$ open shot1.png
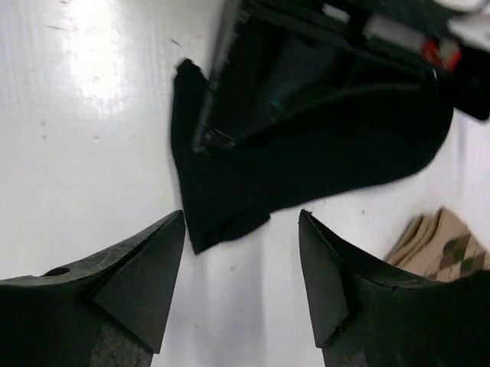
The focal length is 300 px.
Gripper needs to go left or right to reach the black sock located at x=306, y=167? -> For the black sock located at x=306, y=167, it's right.
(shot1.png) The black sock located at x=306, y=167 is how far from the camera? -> Looks like 205 millimeters.
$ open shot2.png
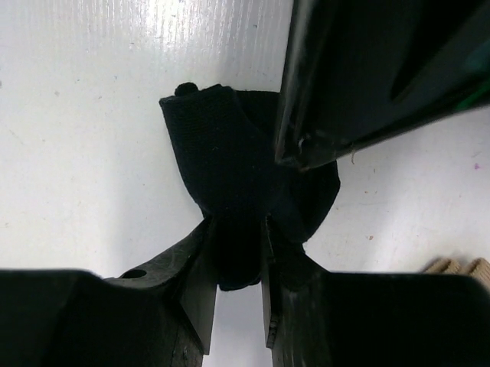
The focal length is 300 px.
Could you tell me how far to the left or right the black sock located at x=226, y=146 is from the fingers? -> Estimate: 4 millimeters to the left.
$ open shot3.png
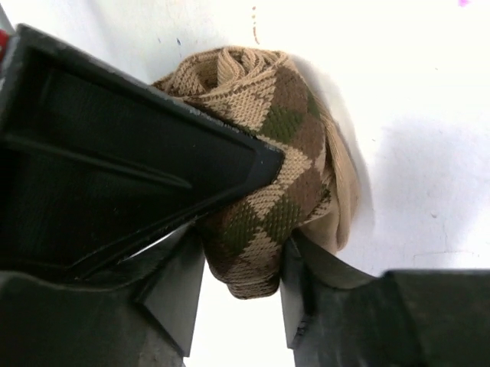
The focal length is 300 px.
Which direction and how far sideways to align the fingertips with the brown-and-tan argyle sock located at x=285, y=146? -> Close to 17 millimeters to the right.
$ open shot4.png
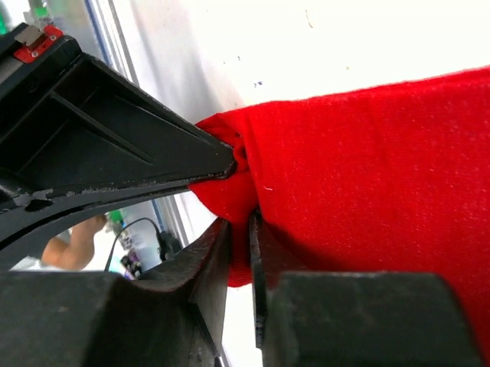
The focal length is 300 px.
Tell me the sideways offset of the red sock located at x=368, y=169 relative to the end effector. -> Just about 38 millimeters to the right.
